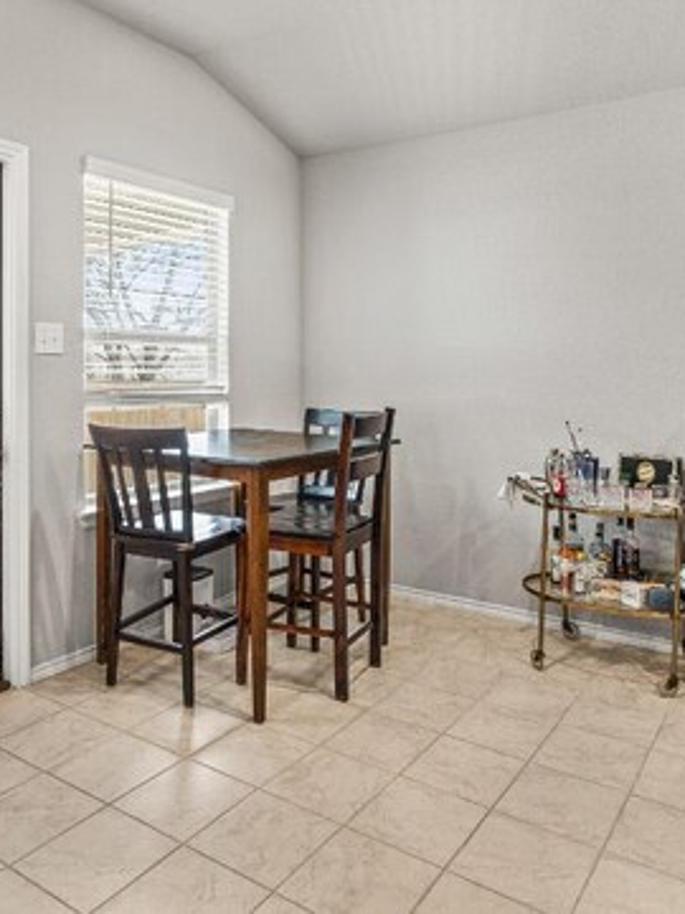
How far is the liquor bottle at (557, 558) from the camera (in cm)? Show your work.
Edge pixels: (557, 524), (558, 584)
Physical size ≈ 26.9 cm
Size in pixels = √((558 - 557)² + (584 - 524)²) = 60 px
Focal length ≈ 750 px
Distance from the camera = focal length · physical size / size in pixels = 750 · 26.9 / 60 = 336.2 cm
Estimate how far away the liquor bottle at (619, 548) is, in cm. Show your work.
Edge pixels: (616, 517), (621, 579)
Physical size ≈ 26.3 cm
Size in pixels = √((621 - 616)² + (579 - 517)²) = 62 px
Distance from the camera = focal length · physical size / size in pixels = 750 · 26.3 / 62 = 318.1 cm
